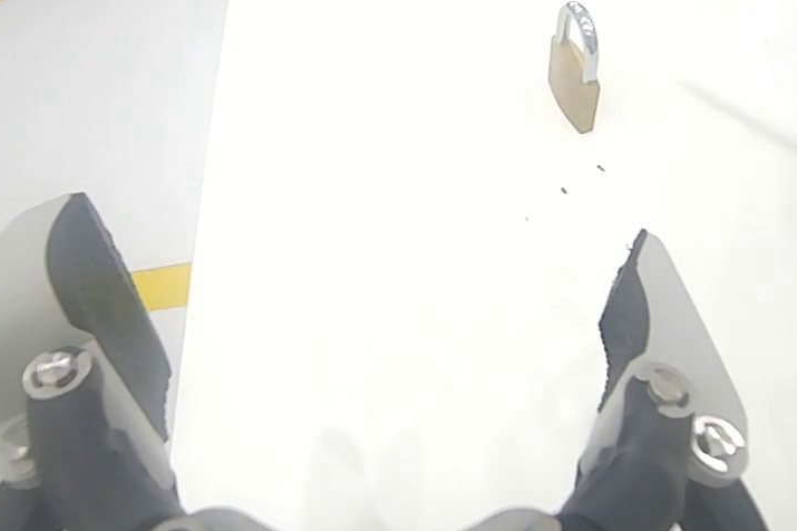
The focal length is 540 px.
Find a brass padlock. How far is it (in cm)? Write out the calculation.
Pixel: (571, 67)
Edges: (574, 2), (574, 127)
Size in the image = 127 - 2 = 125 px
Actual size: about 6.5 cm
Distance = focal length * actual size / size in the image = 540 * 6.5 / 125 = 28.1 cm
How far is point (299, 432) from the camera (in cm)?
23.2
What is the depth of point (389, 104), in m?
0.32
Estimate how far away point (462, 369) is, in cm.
23.4
